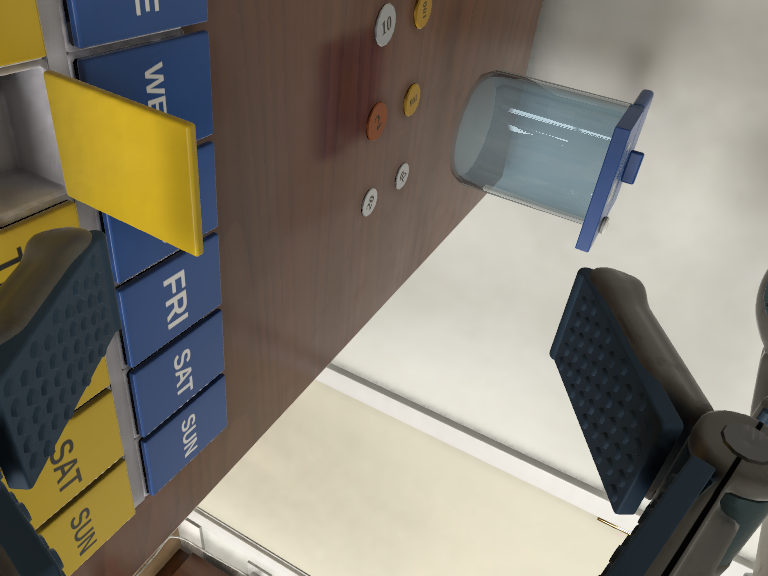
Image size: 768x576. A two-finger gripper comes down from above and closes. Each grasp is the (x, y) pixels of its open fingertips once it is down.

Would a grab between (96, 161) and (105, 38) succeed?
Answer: No

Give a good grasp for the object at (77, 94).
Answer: [[81, 27], [131, 262]]

